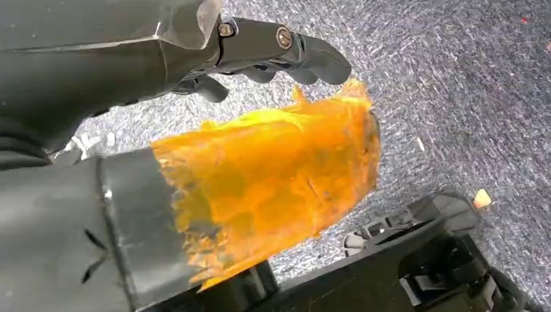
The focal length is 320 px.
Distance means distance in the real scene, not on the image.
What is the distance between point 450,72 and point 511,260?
0.944 feet

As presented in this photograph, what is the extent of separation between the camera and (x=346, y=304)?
0.14 metres

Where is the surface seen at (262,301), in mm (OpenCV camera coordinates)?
(-6, 62, 136)

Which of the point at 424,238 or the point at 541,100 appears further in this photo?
the point at 541,100

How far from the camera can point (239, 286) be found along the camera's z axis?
13.5cm

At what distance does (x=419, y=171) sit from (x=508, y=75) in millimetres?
182

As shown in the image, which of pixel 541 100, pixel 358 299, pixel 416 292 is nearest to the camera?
pixel 358 299

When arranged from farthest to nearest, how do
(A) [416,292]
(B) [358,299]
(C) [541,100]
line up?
(C) [541,100] → (A) [416,292] → (B) [358,299]

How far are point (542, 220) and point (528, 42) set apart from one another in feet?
0.81

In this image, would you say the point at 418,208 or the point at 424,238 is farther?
the point at 418,208

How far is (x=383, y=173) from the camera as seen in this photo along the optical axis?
0.55m

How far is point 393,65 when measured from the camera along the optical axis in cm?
54.3

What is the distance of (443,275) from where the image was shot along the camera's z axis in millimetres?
184

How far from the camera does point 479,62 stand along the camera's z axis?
47.4 centimetres

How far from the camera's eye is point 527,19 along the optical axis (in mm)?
446

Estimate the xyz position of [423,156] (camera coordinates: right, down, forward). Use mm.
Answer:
(238, 0, 516)

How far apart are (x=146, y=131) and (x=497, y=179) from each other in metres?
0.83

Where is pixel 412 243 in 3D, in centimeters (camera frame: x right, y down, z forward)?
(7.4, 4.7, 17.3)

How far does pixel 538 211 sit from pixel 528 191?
29 millimetres

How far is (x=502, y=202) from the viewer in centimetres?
45.8

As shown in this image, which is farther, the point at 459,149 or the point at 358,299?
the point at 459,149

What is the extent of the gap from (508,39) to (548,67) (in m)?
0.06

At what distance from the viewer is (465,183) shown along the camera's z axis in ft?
1.58
